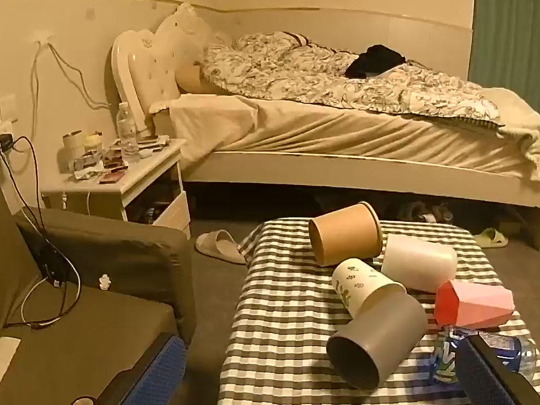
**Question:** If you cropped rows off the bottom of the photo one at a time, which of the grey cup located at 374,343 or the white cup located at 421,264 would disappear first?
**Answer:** The grey cup.

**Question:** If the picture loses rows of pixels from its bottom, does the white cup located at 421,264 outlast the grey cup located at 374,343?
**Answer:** Yes.

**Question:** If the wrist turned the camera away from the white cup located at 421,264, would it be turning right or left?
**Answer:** Left.

